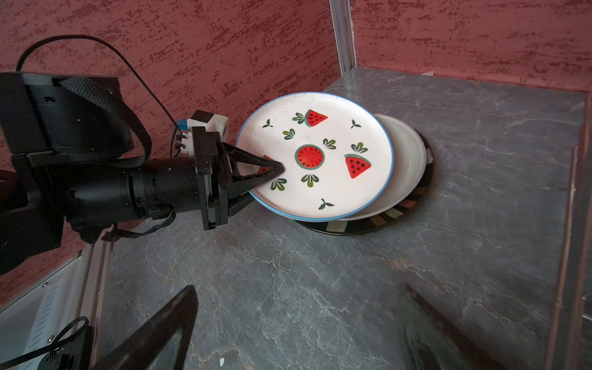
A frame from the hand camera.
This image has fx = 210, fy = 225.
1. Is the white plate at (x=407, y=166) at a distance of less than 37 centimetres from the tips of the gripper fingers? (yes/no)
yes
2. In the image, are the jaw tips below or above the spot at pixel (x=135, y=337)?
The jaw tips appear above the spot at pixel (x=135, y=337) in the image.
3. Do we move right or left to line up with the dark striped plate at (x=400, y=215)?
That's right.
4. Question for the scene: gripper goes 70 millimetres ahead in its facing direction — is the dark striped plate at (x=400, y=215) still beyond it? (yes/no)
yes
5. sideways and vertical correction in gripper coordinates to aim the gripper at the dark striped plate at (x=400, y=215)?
Shift 12.3 centimetres to the right and 5.0 centimetres down.
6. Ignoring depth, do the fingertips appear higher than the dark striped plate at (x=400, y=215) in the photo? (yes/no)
No.
